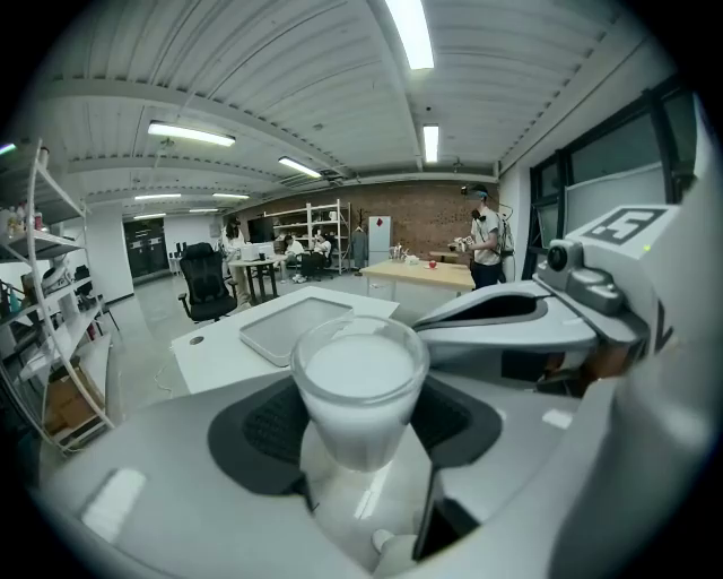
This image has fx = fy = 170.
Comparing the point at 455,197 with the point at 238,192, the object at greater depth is the point at 238,192.
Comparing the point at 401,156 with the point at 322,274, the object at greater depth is the point at 322,274.
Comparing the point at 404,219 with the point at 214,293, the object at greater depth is the point at 404,219.
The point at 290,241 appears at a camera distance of 3.15 m.
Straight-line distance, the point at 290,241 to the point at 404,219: 2.30 m.
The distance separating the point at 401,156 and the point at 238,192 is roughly 4.31 m.
